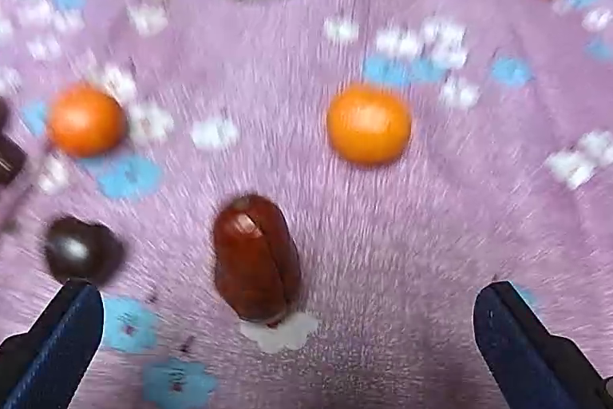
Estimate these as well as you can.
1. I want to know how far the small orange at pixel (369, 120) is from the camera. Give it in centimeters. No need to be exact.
20 centimeters
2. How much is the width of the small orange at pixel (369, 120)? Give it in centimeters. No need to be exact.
3 centimeters
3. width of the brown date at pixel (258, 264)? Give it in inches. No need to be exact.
1 inch
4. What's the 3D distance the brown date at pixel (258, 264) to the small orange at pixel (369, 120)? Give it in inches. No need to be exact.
3 inches
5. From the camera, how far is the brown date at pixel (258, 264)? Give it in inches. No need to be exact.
5 inches
